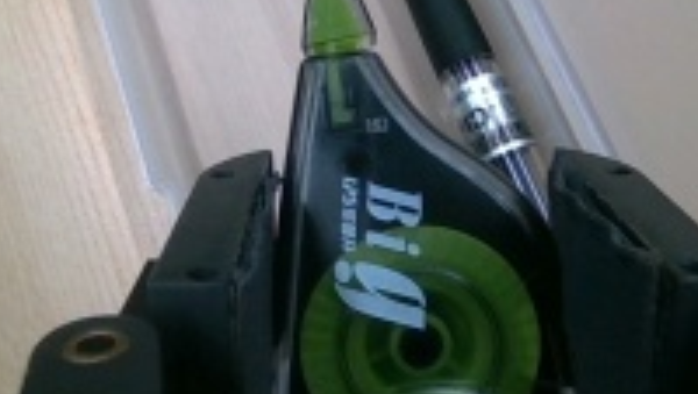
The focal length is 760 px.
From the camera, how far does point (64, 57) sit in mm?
159

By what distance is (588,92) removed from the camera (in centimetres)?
14.9

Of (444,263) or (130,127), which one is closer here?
(444,263)

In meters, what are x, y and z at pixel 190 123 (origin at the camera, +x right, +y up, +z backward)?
(-0.032, 0.015, -0.154)

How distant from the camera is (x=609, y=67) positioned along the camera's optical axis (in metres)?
0.149

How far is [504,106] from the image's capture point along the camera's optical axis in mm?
143

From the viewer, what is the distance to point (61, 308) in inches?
5.79

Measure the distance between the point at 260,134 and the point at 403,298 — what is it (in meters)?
0.075

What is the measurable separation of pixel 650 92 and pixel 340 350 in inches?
3.74

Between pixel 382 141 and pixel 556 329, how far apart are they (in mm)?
30

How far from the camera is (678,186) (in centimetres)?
14.3

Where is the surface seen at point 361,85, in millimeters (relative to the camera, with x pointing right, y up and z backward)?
(2, 13, -90)

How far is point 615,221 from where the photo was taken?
0.081 meters

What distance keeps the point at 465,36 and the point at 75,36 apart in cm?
8.3

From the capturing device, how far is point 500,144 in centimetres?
14.1

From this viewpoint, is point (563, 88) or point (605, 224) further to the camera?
point (563, 88)

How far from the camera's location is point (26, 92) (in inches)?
6.23

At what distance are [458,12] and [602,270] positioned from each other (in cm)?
7.8

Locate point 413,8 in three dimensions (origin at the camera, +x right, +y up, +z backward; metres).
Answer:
(0.013, 0.038, -0.149)

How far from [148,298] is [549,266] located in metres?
0.047
